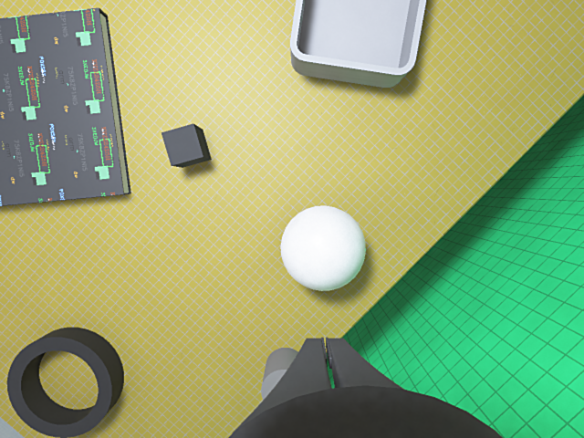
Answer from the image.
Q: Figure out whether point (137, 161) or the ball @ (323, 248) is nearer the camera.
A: The ball @ (323, 248)
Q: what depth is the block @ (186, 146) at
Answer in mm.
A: Approximately 306 millimetres
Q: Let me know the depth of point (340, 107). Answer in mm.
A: Approximately 330 millimetres
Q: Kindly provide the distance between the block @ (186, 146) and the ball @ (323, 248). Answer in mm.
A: Approximately 152 millimetres
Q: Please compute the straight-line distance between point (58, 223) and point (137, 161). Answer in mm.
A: Approximately 102 millimetres
